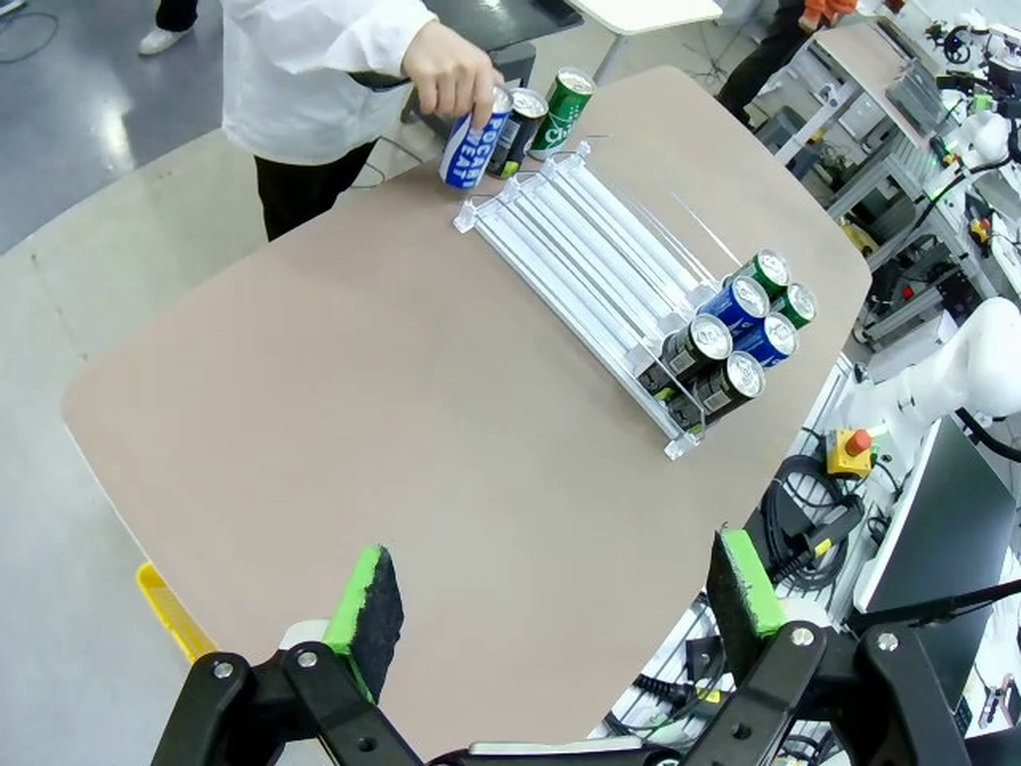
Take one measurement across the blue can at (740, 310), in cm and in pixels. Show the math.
Real size ≈ 5.0 cm
Edge pixels: (722, 291), (754, 325)
Size in pixels = √((754 − 722)² + (325 − 291)²) = 47 px
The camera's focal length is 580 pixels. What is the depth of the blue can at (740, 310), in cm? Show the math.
Distance from the camera = focal length × real size / size in pixels = 580 × 5.0 / 47 = 61.7 cm
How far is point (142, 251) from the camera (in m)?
1.395
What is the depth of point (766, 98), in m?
2.777
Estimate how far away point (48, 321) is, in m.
1.220
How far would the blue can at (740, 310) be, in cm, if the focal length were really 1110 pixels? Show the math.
Distance from the camera = focal length × real size / size in pixels = 1110 × 5.0 / 47 = 118.1 cm
